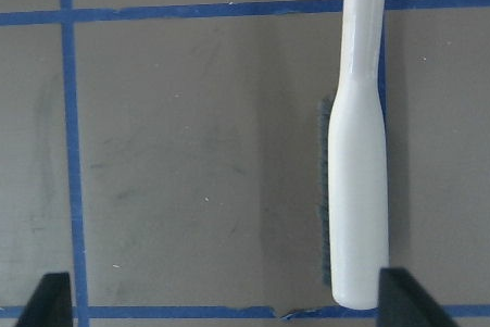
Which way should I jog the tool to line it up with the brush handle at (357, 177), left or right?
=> right
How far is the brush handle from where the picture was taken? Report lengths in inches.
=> 13.0
